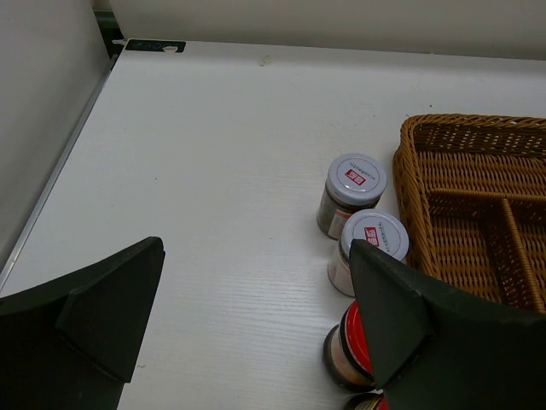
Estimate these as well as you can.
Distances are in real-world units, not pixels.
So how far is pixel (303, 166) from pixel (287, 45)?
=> 0.290 m or so.
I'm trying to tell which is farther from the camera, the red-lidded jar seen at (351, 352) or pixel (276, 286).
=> I'd go with pixel (276, 286).
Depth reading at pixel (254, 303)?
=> Maybe 0.374 m.
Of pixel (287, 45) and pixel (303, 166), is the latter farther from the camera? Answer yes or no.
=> no
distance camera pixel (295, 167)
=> It's 0.474 m away.
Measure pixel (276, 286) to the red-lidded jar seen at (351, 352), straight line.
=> Roughly 0.162 m.
